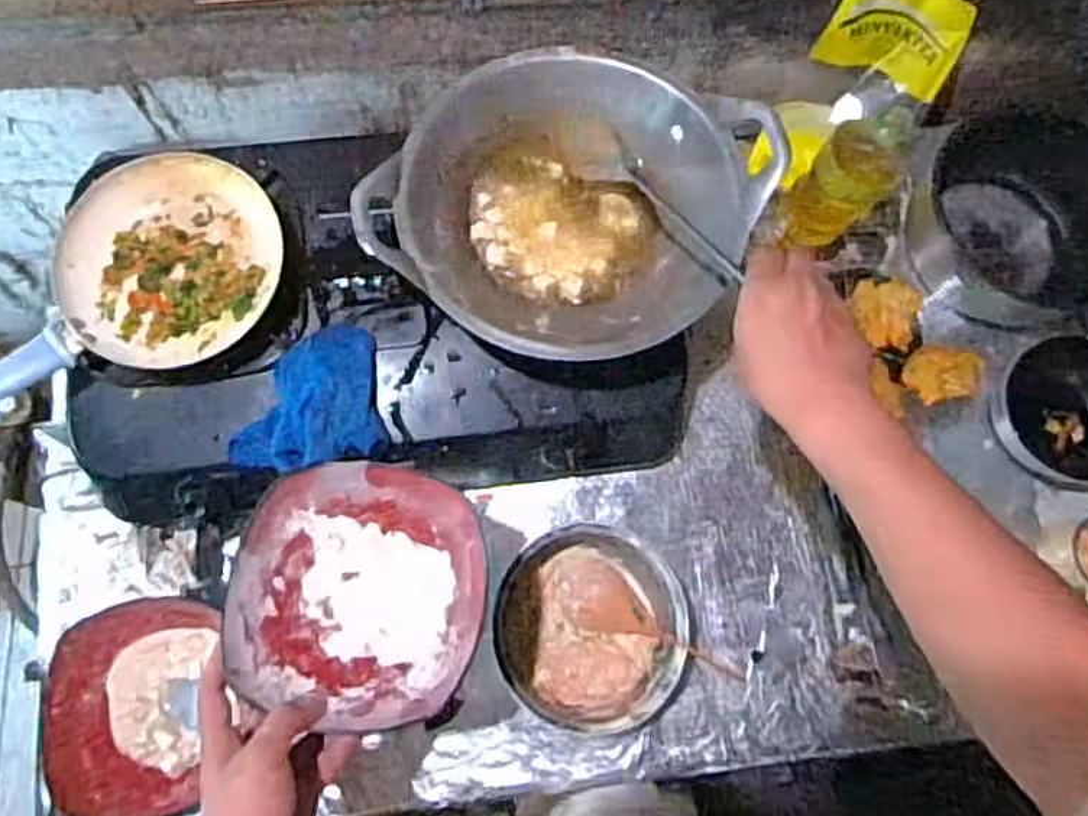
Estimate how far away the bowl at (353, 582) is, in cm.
62.6
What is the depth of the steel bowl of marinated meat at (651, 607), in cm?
79.2
